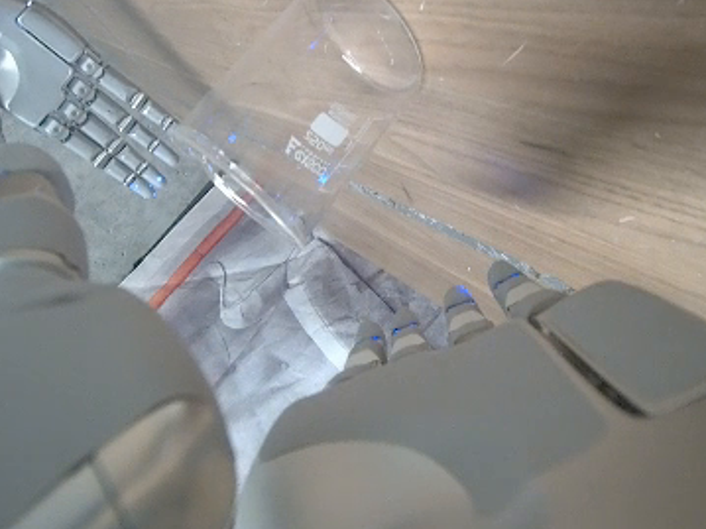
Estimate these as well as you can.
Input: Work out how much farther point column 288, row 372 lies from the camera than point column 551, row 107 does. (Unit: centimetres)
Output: 53.2
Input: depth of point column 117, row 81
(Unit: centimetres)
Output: 43.1
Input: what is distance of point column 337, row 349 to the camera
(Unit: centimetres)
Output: 67.3
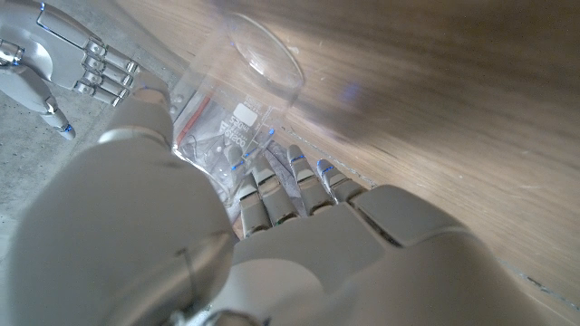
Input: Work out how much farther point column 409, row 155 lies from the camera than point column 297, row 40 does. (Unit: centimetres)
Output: 3.3
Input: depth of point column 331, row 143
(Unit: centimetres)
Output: 24.2
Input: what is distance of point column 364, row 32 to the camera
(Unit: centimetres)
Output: 7.5
